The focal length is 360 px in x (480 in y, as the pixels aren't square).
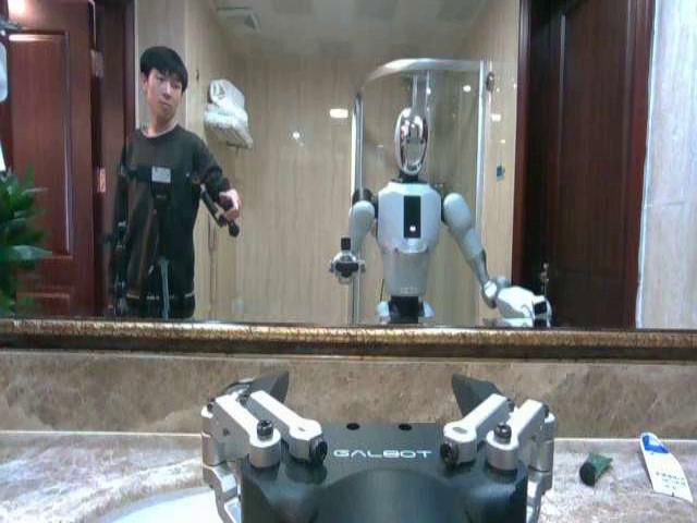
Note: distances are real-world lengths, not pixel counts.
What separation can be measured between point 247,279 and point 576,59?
8.087 feet

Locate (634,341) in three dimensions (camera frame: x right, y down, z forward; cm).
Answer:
(58.5, 11.4, 73.4)

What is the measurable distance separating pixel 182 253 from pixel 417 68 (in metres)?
1.813

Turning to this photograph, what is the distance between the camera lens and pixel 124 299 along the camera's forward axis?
1503 millimetres

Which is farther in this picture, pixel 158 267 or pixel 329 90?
pixel 329 90

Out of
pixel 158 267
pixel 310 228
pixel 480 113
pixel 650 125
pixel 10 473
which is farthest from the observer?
pixel 310 228

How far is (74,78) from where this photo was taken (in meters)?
1.990

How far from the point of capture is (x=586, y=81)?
1565 millimetres

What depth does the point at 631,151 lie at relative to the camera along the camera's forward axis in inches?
49.62

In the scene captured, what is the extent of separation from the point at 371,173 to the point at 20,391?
2564mm

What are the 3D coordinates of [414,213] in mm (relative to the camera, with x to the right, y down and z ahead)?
(259, -179, 1521)

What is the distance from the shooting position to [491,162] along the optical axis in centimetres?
232.0

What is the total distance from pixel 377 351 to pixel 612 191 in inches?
47.98

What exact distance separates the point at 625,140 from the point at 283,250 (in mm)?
2328

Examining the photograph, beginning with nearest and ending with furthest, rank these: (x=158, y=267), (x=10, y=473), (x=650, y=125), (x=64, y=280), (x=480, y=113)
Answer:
(x=10, y=473)
(x=650, y=125)
(x=158, y=267)
(x=64, y=280)
(x=480, y=113)

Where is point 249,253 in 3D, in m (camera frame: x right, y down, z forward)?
(-0.874, -0.095, 2.964)

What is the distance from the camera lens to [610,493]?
1.943 ft

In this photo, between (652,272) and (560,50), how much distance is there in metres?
1.054

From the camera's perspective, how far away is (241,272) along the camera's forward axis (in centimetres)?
295.3

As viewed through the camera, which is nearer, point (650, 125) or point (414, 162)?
point (650, 125)

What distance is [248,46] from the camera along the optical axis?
3060 mm

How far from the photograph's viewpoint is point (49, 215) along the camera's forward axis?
195.5cm

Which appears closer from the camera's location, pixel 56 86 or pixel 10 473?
pixel 10 473
